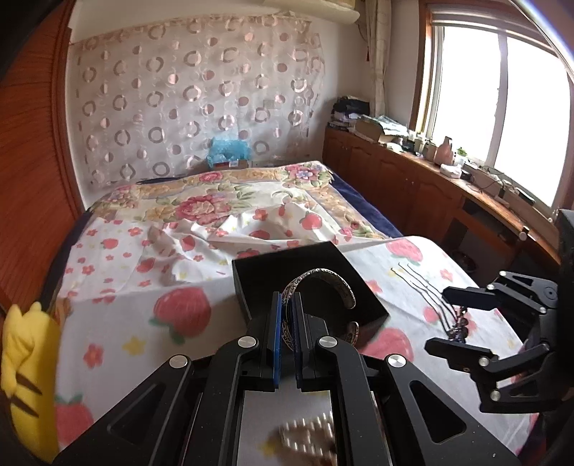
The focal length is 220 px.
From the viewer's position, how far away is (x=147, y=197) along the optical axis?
99.2 centimetres

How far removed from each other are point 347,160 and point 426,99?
3.229 feet

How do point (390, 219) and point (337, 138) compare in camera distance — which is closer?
point (390, 219)

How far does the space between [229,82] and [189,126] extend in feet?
1.66

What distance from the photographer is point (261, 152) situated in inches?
75.73

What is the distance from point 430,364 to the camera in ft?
0.64

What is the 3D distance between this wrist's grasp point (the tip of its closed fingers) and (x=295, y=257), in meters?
0.13

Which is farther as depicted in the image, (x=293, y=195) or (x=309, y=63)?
(x=309, y=63)

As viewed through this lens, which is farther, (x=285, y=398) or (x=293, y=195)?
(x=293, y=195)

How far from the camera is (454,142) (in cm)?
110.8

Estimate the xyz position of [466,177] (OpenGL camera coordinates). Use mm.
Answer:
(1234, 456, -1087)

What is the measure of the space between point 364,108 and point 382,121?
41.5 cm

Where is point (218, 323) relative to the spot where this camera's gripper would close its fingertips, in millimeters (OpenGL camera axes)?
(-77, -56, -102)

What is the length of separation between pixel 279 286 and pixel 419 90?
202.7 cm

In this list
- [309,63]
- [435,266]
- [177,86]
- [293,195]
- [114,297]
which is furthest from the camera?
[309,63]

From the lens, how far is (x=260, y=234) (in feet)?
2.71

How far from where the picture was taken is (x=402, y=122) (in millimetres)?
1573

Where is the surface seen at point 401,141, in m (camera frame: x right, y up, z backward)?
(0.928, 0.822, -1.469)

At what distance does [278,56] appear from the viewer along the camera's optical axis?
54.68 inches

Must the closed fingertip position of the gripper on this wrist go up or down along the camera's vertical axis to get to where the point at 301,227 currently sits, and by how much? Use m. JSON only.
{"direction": "up", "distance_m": 0.090}

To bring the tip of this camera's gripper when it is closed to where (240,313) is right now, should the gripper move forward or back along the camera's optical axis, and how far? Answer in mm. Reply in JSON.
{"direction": "forward", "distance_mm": 116}

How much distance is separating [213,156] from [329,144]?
1.13m

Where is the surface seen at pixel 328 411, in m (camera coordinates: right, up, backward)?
(0.040, -0.159, -0.162)

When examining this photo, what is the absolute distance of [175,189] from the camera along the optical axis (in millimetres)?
1079

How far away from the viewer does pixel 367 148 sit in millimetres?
1586

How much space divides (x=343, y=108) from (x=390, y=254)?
6.392 ft

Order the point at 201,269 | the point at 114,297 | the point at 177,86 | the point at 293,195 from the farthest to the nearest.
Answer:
1. the point at 177,86
2. the point at 293,195
3. the point at 201,269
4. the point at 114,297
